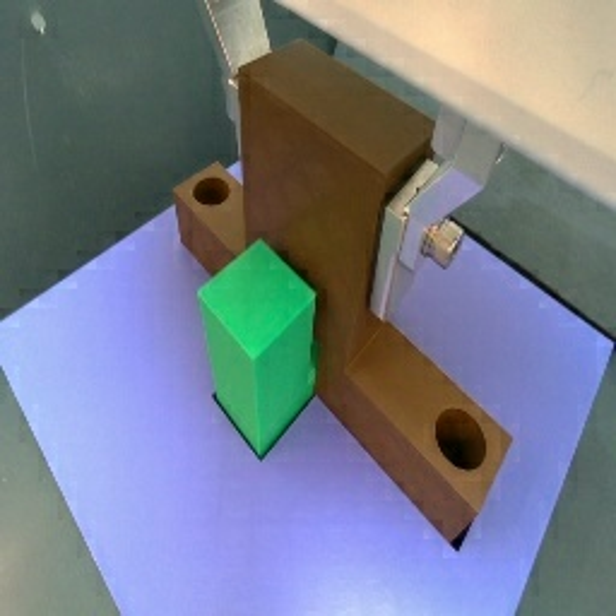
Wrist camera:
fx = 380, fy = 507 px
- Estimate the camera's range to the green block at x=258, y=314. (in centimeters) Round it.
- 13 cm.
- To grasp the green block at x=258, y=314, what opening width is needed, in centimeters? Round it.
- 4 cm.
